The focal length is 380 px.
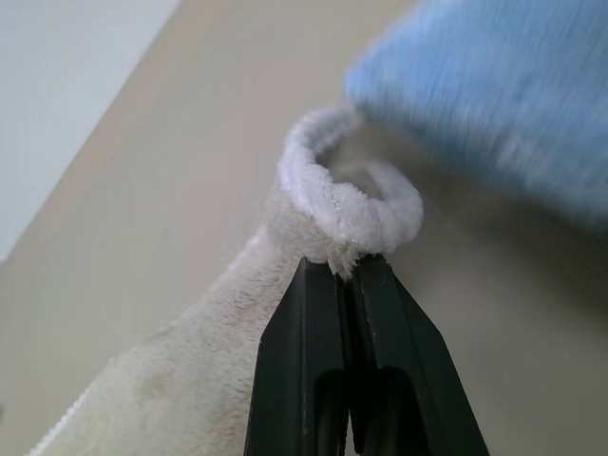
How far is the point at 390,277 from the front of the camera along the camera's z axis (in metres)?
0.073

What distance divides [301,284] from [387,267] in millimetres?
17

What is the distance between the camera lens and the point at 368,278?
7.3cm

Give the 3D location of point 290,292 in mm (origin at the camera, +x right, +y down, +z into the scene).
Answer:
(-2, 13, 72)

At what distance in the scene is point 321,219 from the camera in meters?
0.081

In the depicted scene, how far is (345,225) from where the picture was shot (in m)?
0.078

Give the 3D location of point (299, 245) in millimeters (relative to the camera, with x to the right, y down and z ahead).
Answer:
(0, 4, 88)

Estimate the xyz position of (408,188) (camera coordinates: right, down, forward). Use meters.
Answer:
(0.028, -0.010, 0.097)

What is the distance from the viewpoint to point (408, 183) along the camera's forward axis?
10.0cm

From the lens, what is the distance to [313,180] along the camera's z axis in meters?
0.088

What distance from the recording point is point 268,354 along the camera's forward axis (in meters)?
0.063

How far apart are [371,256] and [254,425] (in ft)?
0.126

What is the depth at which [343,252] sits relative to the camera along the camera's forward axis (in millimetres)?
77

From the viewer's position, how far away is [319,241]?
0.080 meters
